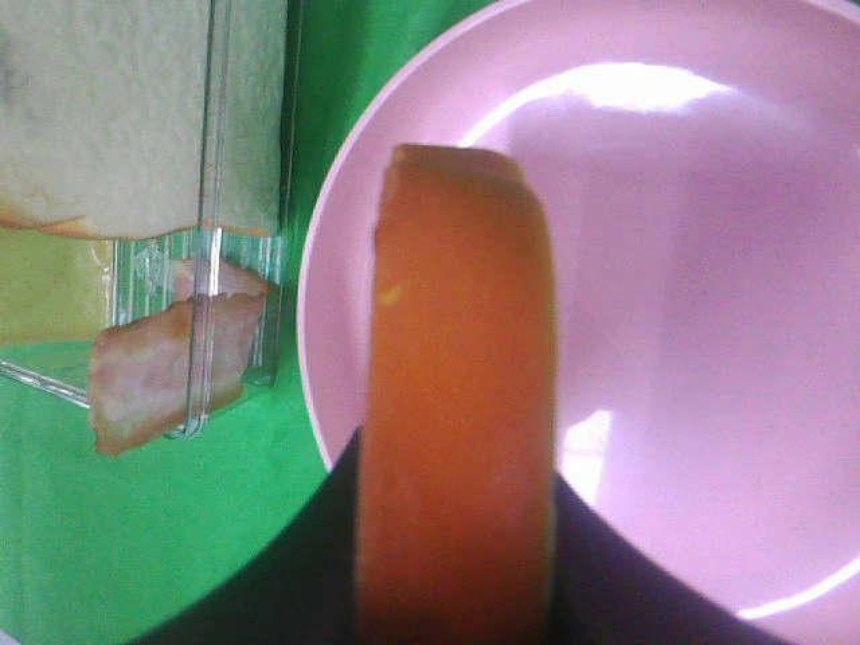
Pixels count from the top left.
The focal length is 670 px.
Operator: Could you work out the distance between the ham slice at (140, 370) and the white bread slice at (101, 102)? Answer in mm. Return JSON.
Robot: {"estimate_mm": 76}
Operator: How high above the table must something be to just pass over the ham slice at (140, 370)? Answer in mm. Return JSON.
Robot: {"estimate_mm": 86}
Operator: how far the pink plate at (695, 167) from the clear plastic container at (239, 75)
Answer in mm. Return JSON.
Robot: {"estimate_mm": 146}
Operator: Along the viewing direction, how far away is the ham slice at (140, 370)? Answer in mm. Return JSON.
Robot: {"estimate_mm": 200}
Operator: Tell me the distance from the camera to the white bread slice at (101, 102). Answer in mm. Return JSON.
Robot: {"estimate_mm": 183}
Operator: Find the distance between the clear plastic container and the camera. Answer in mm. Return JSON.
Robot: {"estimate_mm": 224}
